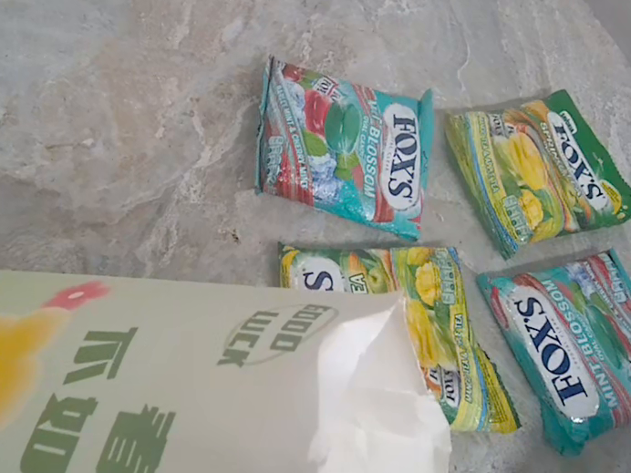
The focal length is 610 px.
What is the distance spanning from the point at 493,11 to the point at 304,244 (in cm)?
37.4

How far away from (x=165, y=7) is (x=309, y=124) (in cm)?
16.9

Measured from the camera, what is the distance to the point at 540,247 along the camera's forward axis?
543 mm

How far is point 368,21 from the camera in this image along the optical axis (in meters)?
0.602

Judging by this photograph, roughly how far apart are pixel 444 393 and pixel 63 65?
1.217 feet

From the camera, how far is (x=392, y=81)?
0.576 meters

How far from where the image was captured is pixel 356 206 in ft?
1.593

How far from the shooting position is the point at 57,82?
0.463 metres

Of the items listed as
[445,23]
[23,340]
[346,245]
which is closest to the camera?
[23,340]

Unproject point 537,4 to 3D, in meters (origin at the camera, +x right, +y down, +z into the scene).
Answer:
(0.256, -0.251, 0.703)

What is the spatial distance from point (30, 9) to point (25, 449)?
0.426 metres

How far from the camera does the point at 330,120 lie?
1.648ft

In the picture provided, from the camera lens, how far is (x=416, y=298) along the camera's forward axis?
18.49 inches

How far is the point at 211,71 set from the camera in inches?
20.19

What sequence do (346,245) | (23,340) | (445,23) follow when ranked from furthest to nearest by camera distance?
(445,23) > (346,245) > (23,340)

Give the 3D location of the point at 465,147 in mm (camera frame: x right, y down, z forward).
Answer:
(134, -75, 550)

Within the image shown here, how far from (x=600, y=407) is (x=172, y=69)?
42.2 centimetres

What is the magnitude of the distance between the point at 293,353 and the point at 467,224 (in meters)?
0.414

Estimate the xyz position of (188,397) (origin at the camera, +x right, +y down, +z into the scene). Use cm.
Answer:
(-3.0, 3.5, 14.4)

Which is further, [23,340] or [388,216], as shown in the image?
[388,216]

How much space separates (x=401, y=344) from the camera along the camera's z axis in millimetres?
144

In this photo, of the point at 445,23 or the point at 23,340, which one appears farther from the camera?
the point at 445,23
